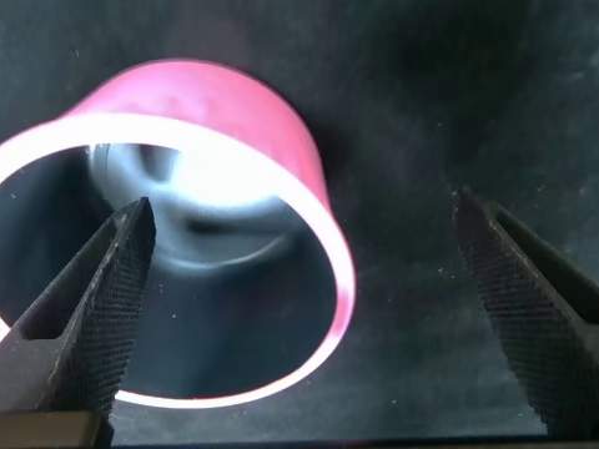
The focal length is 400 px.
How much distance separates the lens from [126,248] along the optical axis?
0.096 m

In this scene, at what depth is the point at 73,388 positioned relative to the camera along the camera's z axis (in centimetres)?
6.9

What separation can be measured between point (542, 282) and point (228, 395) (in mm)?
82

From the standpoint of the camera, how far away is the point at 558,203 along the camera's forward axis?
0.144 m

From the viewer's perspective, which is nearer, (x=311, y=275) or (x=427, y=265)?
(x=311, y=275)

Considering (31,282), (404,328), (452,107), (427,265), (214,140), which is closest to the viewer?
(214,140)

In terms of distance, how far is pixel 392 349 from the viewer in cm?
18.8

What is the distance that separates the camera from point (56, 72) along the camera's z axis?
0.355ft

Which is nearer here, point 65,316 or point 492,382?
point 65,316

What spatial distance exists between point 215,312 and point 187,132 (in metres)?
0.084

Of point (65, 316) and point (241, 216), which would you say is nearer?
point (65, 316)

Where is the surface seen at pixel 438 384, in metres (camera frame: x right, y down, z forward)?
(0.069, 0.080, 0.206)

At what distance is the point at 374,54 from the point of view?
112 millimetres

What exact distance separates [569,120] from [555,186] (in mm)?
23

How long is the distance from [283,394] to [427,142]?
0.478 ft

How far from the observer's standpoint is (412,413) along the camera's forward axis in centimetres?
22.1

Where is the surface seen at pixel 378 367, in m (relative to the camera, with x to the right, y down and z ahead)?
(0.038, 0.068, 0.196)

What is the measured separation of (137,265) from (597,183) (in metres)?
0.147

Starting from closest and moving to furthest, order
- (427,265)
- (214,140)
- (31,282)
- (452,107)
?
1. (214,140)
2. (31,282)
3. (452,107)
4. (427,265)

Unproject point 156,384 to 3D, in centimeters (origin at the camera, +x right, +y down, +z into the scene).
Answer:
(-4.1, 4.6, 11.3)

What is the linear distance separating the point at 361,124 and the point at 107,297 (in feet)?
0.280

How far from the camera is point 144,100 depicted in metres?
0.075

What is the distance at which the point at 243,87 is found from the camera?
0.334 feet
